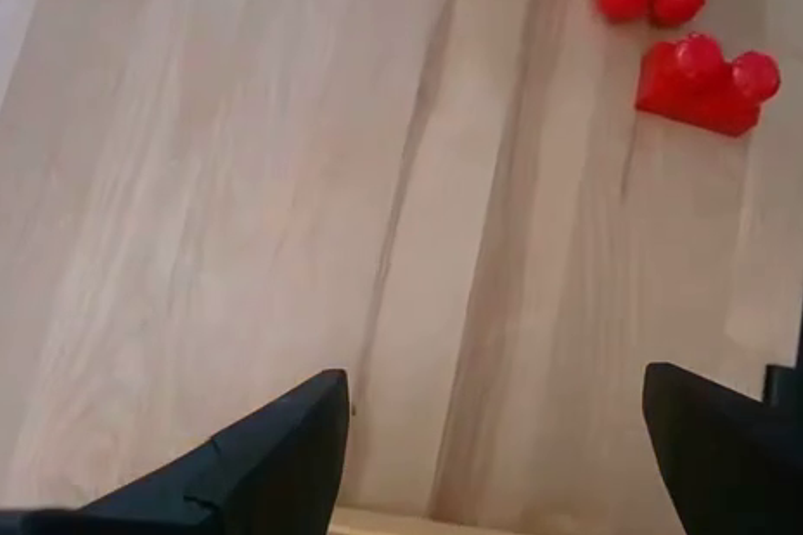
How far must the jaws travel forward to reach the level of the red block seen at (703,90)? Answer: 20.9 cm
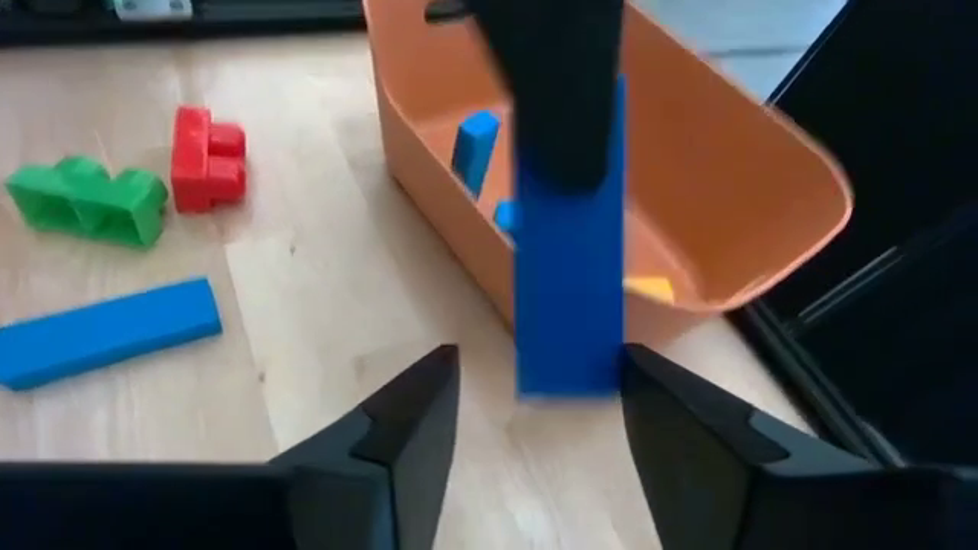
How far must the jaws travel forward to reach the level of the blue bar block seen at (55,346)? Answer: 10.8 cm
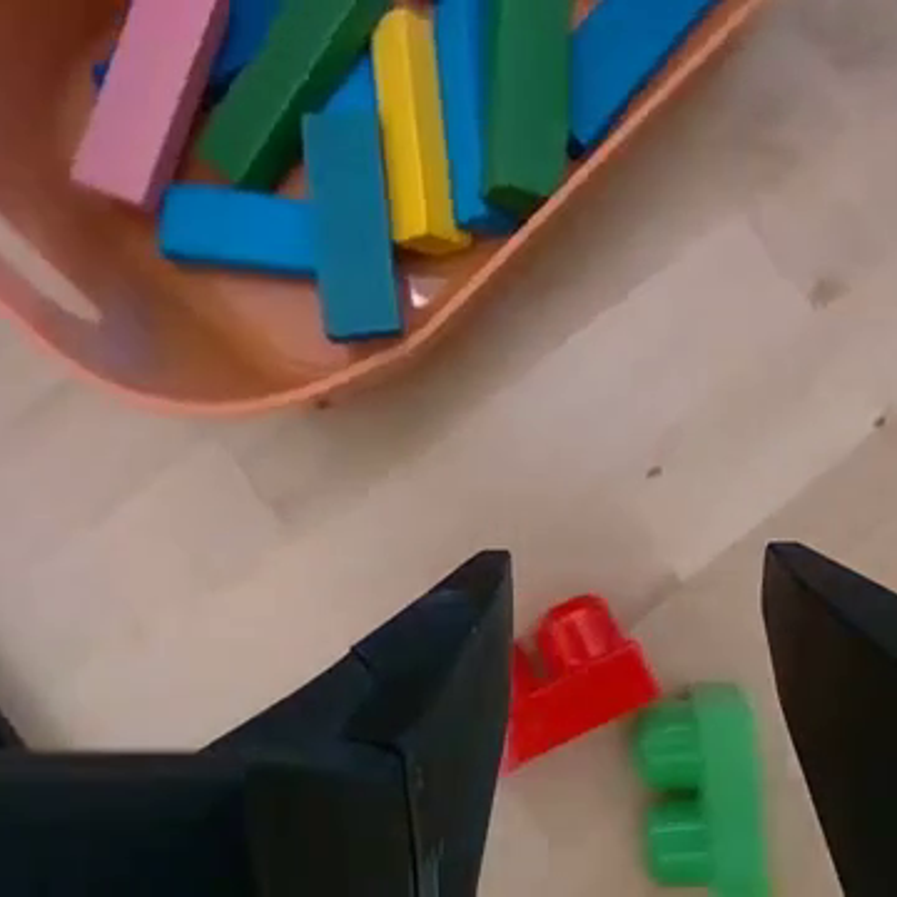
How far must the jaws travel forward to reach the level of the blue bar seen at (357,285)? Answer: 15.7 cm
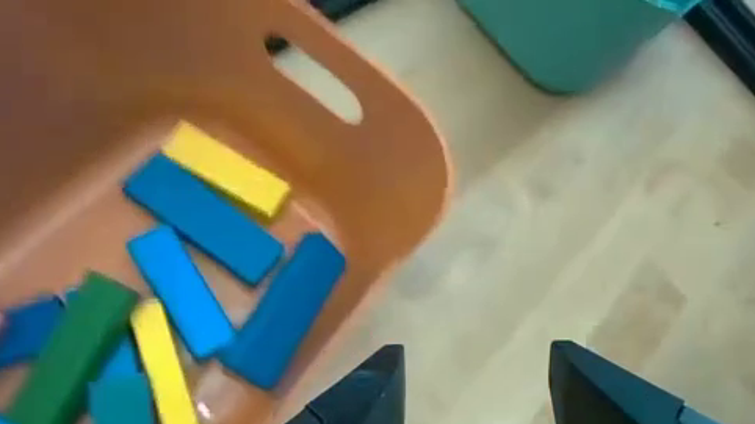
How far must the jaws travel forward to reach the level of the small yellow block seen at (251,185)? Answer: 20.4 cm
